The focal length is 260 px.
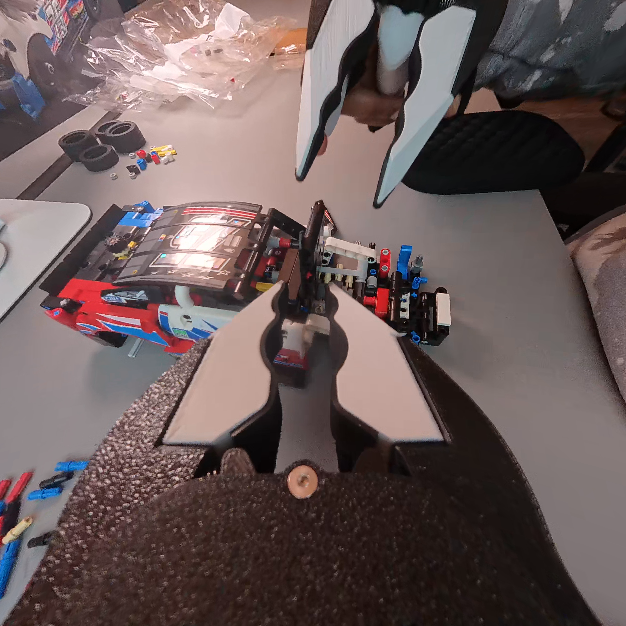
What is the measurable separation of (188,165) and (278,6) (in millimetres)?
606

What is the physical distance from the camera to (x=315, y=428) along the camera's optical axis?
0.169 metres

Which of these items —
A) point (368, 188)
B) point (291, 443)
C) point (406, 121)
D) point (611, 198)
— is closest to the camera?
point (406, 121)

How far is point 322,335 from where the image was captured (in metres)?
0.202

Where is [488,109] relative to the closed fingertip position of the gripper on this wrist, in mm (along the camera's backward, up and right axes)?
(-199, 258, 235)

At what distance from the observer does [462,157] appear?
269mm

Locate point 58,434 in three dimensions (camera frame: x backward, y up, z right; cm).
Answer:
(-18.0, -8.3, -17.5)

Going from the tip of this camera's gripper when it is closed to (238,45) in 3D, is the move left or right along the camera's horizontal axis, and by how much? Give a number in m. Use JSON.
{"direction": "left", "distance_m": 0.122}

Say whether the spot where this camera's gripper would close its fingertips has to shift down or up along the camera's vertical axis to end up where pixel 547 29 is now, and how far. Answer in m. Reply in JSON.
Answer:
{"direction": "up", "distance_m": 0.213}

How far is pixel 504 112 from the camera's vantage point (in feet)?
1.000

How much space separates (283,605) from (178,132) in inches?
20.10

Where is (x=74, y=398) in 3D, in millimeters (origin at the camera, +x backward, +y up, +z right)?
(-192, -63, -175)

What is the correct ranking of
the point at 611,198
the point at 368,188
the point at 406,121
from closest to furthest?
the point at 406,121, the point at 368,188, the point at 611,198

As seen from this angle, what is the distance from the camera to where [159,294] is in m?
0.164

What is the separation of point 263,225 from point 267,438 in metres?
0.134

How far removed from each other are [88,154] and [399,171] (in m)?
0.434

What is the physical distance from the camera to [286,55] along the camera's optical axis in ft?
1.631

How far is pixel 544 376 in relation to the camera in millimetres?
174

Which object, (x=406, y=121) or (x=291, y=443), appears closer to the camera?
(x=406, y=121)

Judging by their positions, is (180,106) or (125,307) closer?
(125,307)

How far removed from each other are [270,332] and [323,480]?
2.23 inches

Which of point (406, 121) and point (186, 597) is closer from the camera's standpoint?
point (186, 597)

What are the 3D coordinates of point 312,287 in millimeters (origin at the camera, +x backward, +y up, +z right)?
(-159, 16, 0)

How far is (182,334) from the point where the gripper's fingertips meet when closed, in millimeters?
93

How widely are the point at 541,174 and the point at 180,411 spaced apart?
359mm

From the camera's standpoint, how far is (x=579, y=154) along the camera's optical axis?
0.262 meters

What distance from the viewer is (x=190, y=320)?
6.35 inches
